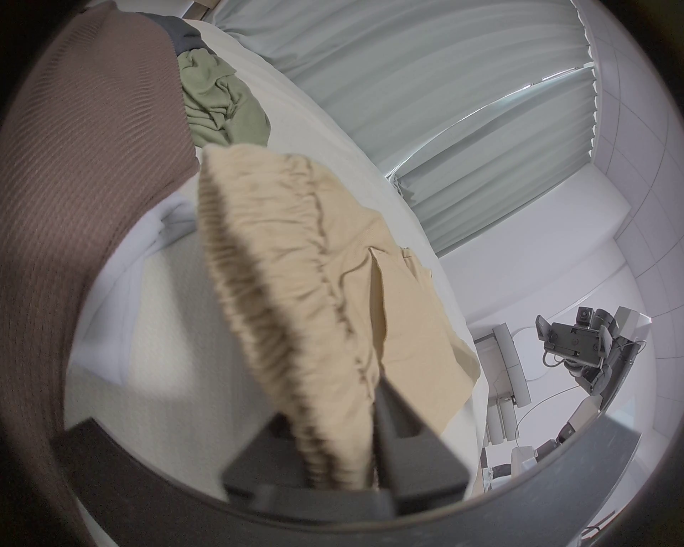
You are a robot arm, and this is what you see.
In this photo, does the surface at (462, 227) lie less than 3 m from the point the shot was taken from? Return JSON.
=> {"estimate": true}
Quick check: how far is the surface at (462, 227) from the surface at (423, 183) in metres? Return JSON.
=> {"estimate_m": 0.83}
Which is farther away in this picture, the surface at (504, 219) or the surface at (423, 183)? Return JSON.
=> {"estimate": "surface at (504, 219)"}
Camera distance of the surface at (511, 275) in metres? Return JSON.
=> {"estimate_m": 1.55}
Please determine whether the surface at (450, 222) is closer to the camera than the surface at (404, 155). Return JSON.
=> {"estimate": false}
